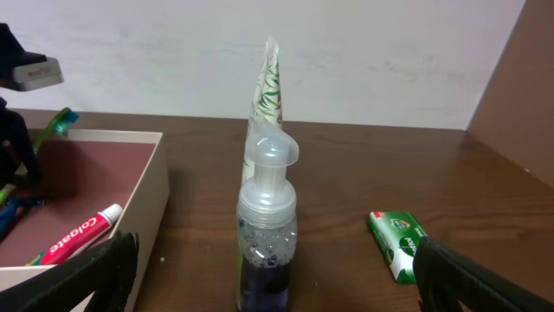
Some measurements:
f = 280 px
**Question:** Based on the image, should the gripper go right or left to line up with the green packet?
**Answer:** right

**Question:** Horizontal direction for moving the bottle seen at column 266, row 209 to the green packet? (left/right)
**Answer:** right

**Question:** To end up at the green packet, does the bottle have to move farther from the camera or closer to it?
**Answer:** farther

